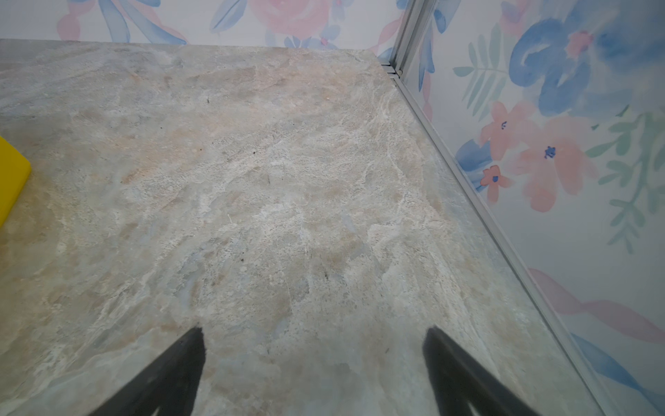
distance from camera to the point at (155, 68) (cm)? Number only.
36.0
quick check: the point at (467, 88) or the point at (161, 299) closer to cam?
point at (161, 299)
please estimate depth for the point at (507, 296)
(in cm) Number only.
22.7
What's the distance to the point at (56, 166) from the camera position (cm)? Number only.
24.4
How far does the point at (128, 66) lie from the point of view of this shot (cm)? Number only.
35.3
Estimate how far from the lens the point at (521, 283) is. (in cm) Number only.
24.0
